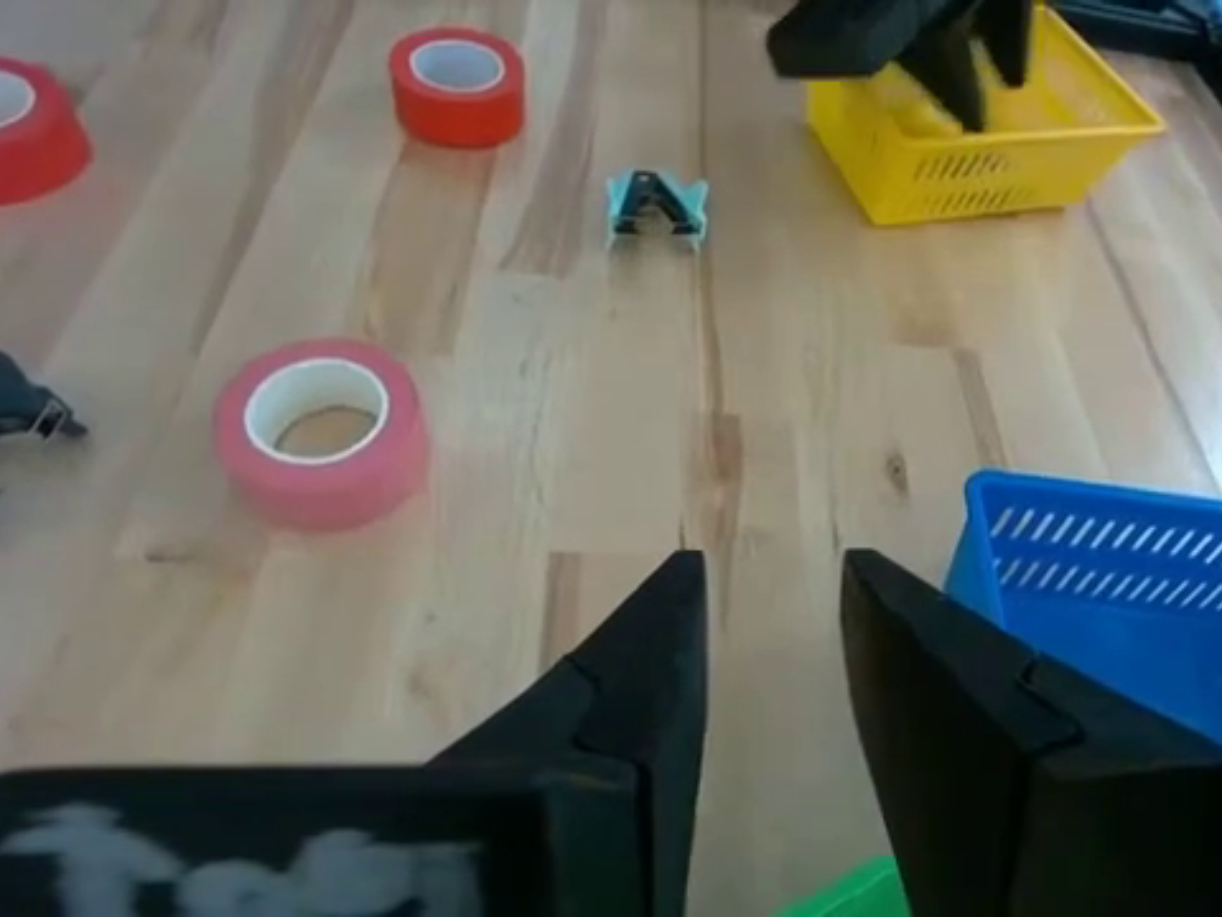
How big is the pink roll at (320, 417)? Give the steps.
Physical span ≈ 6.3 cm
Endpoints: (320, 340), (320, 528)
Span in pixels = 528 - 340 = 188 px
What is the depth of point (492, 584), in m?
0.264
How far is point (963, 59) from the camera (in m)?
0.353
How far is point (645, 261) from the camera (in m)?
0.361
